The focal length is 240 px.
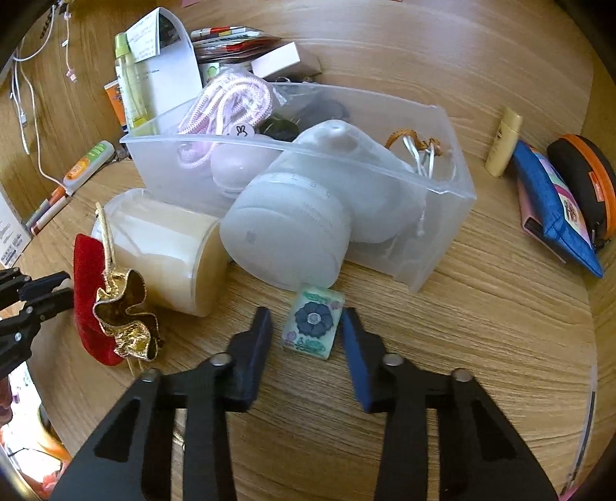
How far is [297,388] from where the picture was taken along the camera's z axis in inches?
4.18

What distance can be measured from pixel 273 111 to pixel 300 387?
22.0 centimetres

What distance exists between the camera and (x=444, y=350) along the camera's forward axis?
0.375 feet

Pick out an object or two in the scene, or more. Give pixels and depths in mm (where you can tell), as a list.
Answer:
- clear plastic bin [442,215]
- round tub [161,246]: 95 mm
- small flower-printed block [313,325]: 115 mm
- white pouch [346,165]: 95 mm

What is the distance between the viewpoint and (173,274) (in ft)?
0.308

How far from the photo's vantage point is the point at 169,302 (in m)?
0.099

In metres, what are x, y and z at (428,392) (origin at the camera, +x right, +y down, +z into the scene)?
(0.041, 0.045, 0.062)

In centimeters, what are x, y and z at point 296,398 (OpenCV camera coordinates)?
(-0.4, 7.0, 10.3)

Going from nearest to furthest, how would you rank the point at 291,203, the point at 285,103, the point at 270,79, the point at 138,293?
1. the point at 138,293
2. the point at 291,203
3. the point at 285,103
4. the point at 270,79

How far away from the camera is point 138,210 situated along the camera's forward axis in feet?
0.326

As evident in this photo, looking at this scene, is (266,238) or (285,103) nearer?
(266,238)

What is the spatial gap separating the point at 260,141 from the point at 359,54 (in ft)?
0.919

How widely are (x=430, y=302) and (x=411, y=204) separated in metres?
0.073

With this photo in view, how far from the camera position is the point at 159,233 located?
0.317 feet

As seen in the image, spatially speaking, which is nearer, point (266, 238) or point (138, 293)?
point (138, 293)

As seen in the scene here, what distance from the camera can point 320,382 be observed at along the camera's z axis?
108 mm

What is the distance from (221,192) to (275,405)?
13.3 cm

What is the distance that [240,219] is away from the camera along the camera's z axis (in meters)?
0.110
